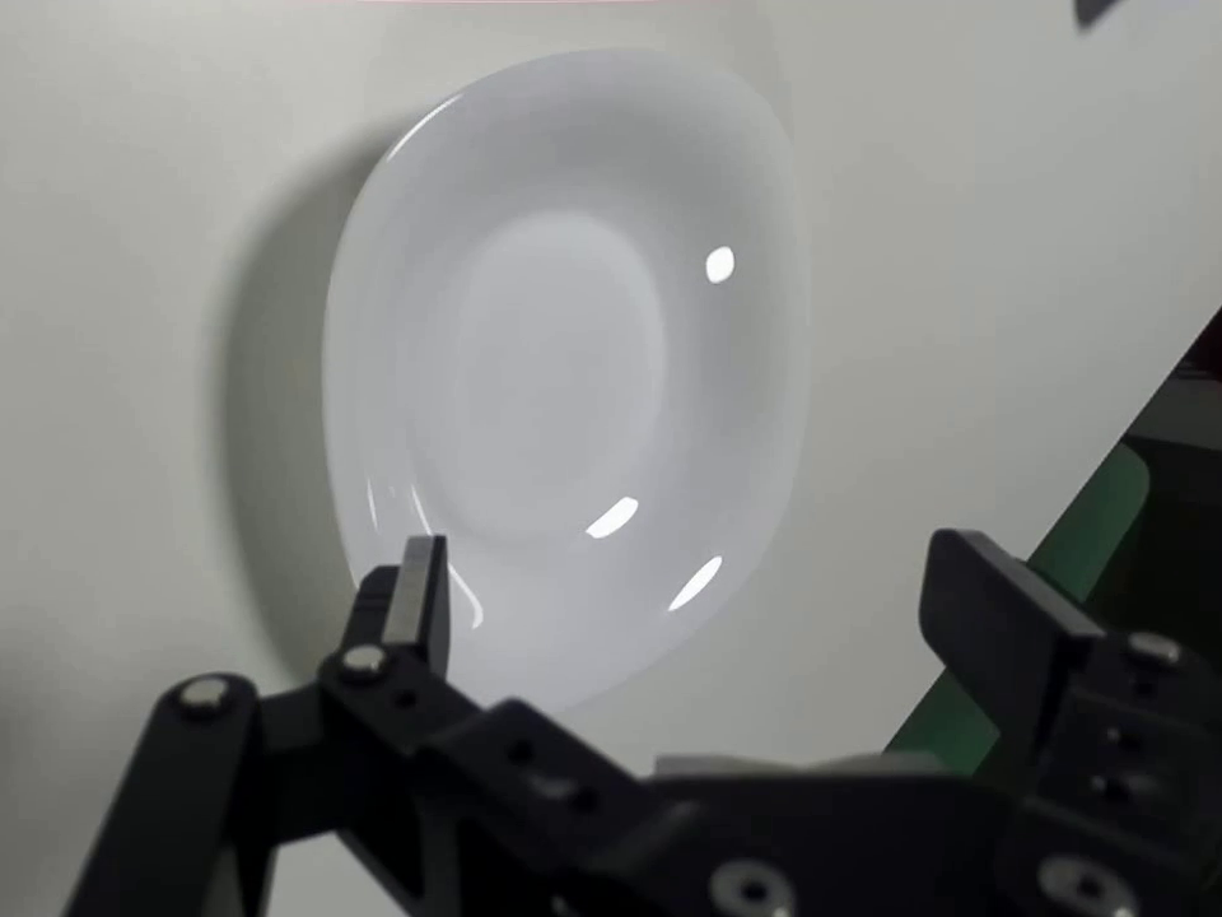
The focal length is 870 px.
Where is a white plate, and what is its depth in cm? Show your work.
Pixel: (569, 320)
Endpoints: (565, 55), (565, 706)
Size in the image = 706 - 55 = 651 px
Actual size ≈ 21.3 cm
Depth = focal length × actual size / size in the image = 870 × 21.3 / 651 = 28.5 cm
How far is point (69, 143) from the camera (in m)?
0.205
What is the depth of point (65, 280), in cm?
21.1
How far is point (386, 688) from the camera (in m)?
0.109
